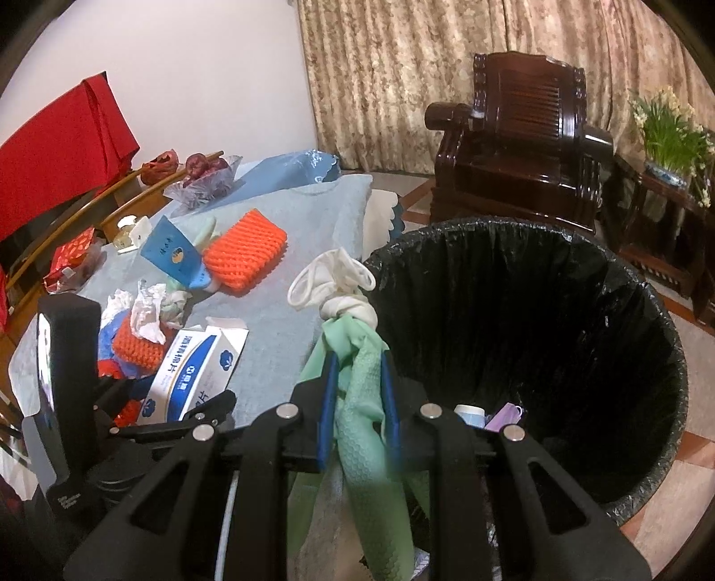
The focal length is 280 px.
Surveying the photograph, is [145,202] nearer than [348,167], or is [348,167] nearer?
[145,202]

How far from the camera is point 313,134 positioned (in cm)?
226.8

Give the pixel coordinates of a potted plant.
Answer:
(670,130)

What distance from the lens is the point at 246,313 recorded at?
0.276 meters

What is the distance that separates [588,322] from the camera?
232 millimetres

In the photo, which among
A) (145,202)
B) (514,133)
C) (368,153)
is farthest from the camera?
(368,153)

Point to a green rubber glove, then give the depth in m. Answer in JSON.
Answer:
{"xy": [362, 429], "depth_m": 0.086}

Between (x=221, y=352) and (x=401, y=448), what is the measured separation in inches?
7.58

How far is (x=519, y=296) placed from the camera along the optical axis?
0.305 meters

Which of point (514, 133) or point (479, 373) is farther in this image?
point (514, 133)

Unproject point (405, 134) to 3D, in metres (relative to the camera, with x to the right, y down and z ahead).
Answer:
(0.369, -1.238, 1.861)

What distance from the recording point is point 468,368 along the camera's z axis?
1.185 ft

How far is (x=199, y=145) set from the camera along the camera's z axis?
58.22 inches

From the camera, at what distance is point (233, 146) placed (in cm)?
170.3

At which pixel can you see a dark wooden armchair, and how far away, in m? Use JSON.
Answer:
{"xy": [523, 133], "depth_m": 1.140}

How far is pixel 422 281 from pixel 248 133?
212.7 centimetres

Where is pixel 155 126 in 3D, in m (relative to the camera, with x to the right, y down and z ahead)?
(-1.308, -1.070, 1.145)

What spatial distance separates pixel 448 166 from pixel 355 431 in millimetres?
1236

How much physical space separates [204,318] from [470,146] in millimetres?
1337

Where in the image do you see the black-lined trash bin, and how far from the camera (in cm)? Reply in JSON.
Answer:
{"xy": [536, 339], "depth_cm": 31.3}

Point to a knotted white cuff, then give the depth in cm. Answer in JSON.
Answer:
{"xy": [335, 286], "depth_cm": 15.0}

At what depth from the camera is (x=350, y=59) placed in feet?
5.309
